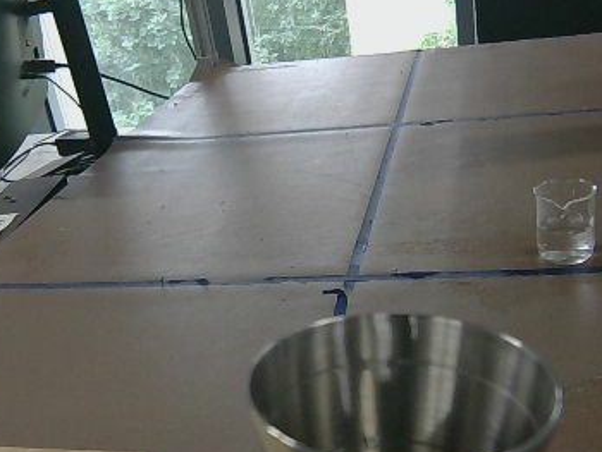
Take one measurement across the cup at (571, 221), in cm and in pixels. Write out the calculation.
Real size ≈ 4.5 cm
Edges: (537, 221), (594, 221)
Size in pixels = 594 - 537 = 57 px
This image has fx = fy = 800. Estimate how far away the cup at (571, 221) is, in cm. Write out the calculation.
Distance from the camera = focal length · real size / size in pixels = 800 · 4.5 / 57 = 63.2 cm
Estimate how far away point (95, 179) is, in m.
1.007
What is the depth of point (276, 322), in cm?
63.8
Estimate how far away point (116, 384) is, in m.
0.590
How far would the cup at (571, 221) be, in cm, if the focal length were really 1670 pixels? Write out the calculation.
Distance from the camera = focal length · real size / size in pixels = 1670 · 4.5 / 57 = 131.8 cm
